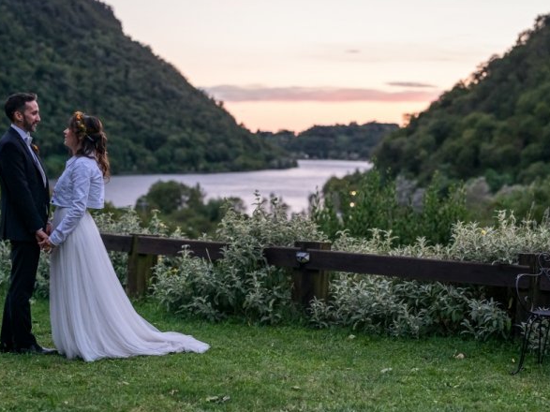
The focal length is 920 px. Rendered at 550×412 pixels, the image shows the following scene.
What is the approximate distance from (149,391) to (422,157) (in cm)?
5805

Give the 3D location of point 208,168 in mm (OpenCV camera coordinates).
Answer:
(-3934, -2243, 54676)

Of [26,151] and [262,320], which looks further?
[262,320]

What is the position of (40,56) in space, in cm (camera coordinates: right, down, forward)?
(-1112, -709, 4425)

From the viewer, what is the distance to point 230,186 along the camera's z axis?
154ft

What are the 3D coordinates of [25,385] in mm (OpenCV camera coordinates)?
(-1804, 1300, 6678)

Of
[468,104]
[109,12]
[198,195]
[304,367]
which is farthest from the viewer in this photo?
[468,104]

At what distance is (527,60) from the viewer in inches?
2742

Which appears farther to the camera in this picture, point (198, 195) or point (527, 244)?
point (198, 195)

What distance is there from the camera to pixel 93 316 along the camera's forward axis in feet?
25.7

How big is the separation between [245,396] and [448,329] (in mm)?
3586

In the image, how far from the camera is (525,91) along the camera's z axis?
214 feet

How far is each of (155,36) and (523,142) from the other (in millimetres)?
24764

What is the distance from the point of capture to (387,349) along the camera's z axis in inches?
337

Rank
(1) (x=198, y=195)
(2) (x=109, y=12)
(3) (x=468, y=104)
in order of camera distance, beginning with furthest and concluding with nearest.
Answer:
1. (3) (x=468, y=104)
2. (2) (x=109, y=12)
3. (1) (x=198, y=195)

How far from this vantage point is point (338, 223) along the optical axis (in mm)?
13241

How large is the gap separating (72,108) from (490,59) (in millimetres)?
41801

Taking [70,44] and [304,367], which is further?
[70,44]

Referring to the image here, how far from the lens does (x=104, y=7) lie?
58055mm

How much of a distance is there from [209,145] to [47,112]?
599 inches

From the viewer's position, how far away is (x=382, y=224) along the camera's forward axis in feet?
43.4

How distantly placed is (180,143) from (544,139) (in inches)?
906

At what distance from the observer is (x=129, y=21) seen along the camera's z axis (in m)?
54.4
